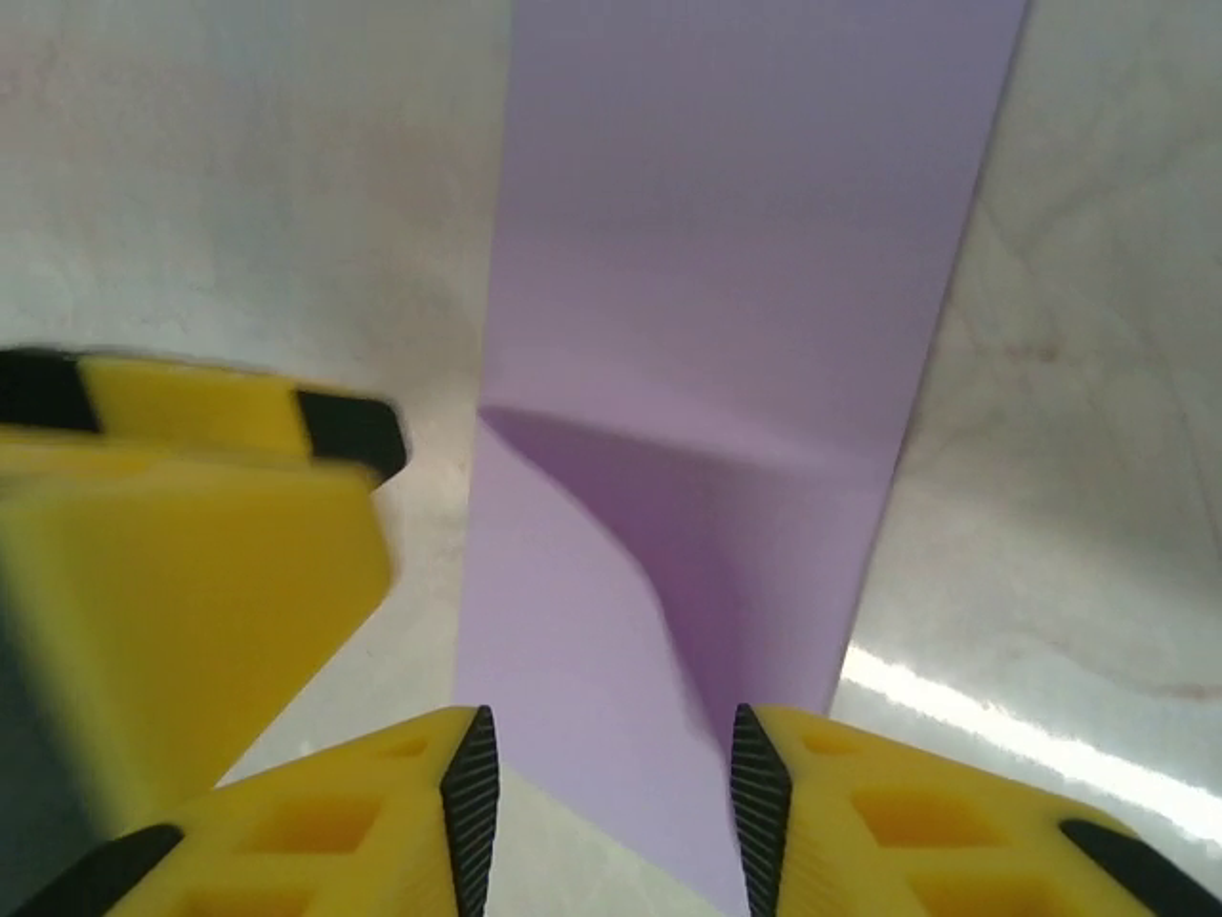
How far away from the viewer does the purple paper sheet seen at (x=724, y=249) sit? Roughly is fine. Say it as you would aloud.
Fourteen centimetres

